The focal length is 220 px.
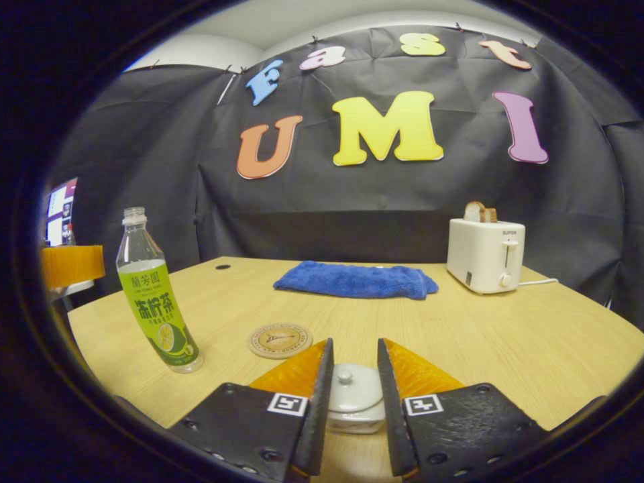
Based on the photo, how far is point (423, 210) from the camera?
0.61 meters

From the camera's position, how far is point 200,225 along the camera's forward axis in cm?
102.3

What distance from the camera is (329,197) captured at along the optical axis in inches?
29.18

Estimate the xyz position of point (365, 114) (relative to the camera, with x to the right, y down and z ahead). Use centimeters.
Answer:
(13.3, -51.2, 64.7)

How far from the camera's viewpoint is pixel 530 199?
428 mm

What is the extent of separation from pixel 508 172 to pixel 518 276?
366 millimetres

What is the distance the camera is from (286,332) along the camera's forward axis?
0.961 feet

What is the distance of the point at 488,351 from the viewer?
0.18 metres

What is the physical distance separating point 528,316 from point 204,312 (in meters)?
0.59

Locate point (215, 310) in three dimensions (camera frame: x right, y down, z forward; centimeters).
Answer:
(-21.9, 14.6, 38.3)

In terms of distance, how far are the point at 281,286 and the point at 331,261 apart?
311mm

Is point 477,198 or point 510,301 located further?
point 477,198

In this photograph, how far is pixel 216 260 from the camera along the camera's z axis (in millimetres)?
918

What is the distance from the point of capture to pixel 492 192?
494 mm

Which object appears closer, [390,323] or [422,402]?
[422,402]

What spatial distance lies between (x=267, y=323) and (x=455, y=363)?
0.28 metres

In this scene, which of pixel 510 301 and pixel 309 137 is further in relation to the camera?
pixel 309 137

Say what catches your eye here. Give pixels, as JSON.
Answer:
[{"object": "teapot lid", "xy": [353, 388]}]
